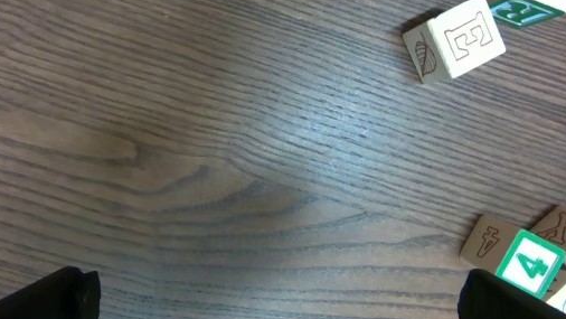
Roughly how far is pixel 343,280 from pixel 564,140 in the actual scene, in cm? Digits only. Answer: 15.5
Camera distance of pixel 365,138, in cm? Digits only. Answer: 20.7
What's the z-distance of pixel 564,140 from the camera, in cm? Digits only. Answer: 22.1
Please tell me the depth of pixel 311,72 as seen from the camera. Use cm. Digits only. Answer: 20.0
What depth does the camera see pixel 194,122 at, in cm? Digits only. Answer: 19.5
